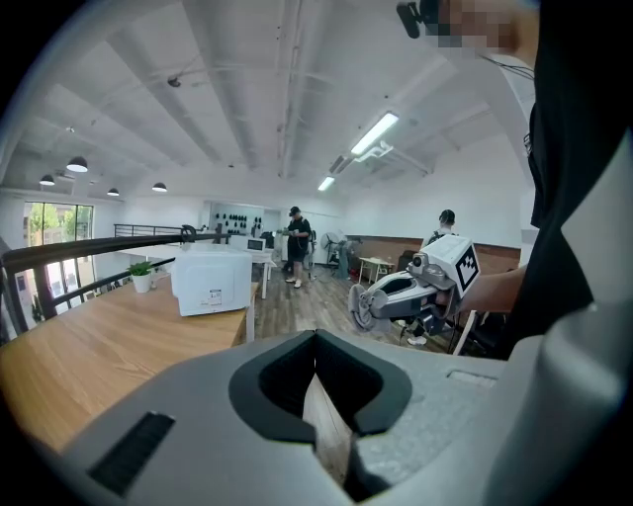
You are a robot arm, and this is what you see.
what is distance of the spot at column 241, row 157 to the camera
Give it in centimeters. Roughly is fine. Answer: I'd estimate 393 centimeters.
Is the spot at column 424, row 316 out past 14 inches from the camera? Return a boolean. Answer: False
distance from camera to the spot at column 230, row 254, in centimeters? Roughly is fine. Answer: Looks like 57 centimeters.
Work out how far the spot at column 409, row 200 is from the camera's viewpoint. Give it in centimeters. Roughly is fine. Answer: I'd estimate 294 centimeters.
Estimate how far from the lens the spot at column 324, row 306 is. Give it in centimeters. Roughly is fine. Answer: Roughly 251 centimeters from the viewpoint.
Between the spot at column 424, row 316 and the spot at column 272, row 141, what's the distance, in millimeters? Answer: Roughly 4545 millimeters.
